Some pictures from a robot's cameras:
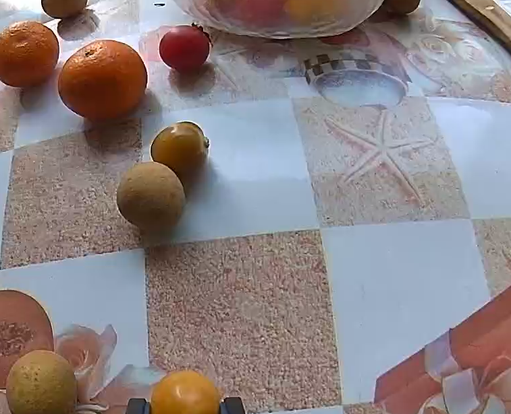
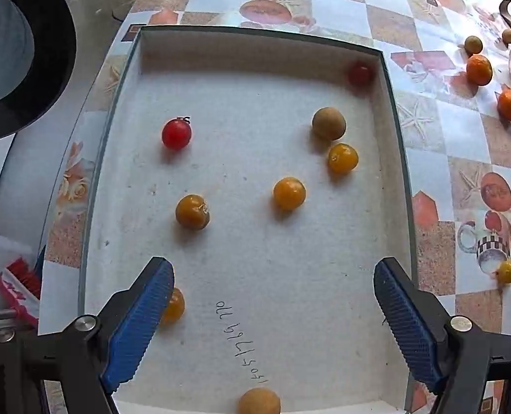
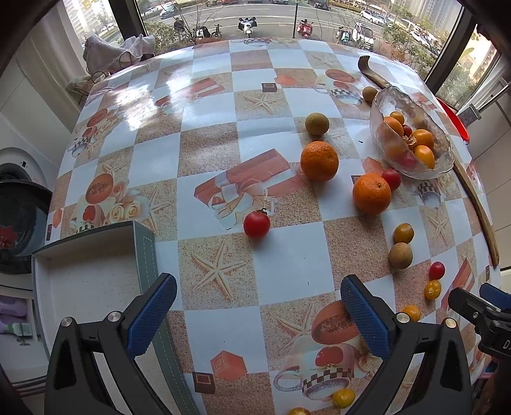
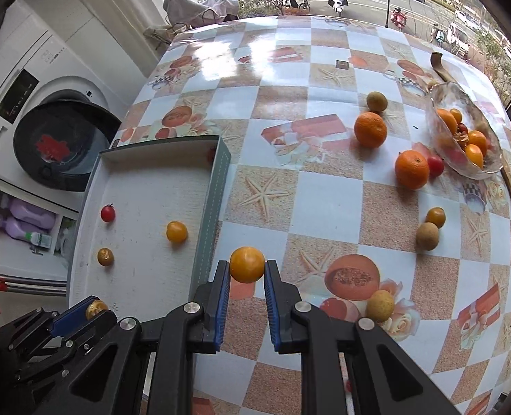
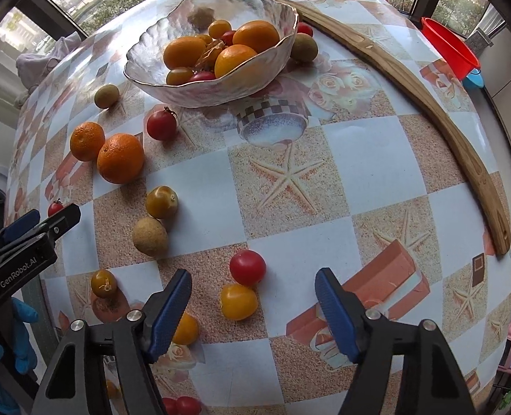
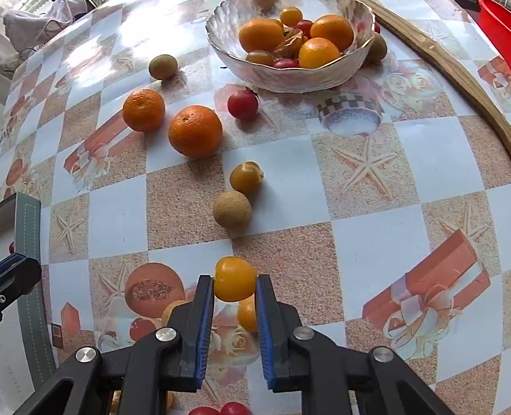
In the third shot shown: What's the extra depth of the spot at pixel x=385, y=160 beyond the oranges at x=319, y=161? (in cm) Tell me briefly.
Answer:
It's 3.4 centimeters farther away.
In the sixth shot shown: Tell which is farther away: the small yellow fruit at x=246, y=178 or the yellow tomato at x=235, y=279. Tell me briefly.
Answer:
Probably the small yellow fruit.
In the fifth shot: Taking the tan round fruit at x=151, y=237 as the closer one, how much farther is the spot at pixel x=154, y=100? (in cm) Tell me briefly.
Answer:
4.2 centimeters more distance.
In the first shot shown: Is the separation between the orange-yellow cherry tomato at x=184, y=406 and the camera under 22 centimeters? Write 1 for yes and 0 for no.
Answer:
1
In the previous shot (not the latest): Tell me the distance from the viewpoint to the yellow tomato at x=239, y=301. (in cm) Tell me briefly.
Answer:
Depth: 10.8 centimeters.
